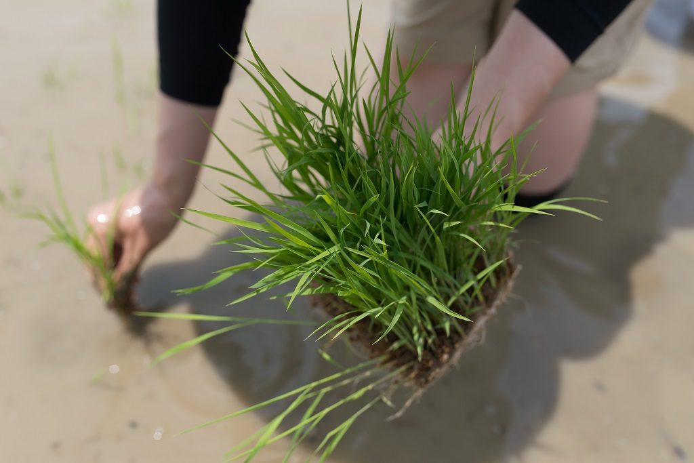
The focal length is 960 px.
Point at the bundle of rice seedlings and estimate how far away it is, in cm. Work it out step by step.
Position in the image: (85, 250)
Edge pixels: (49, 143), (131, 314)
Apparent size = √((131 − 49)² + (314 − 143)²) = 190 px
Physical size ≈ 20.0 cm
Depth = focal length × physical size ÷ apparent size = 960 × 20.0 ÷ 190 = 101.1 cm
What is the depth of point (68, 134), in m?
1.254
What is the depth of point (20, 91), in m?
1.319
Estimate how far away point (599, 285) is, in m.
1.093
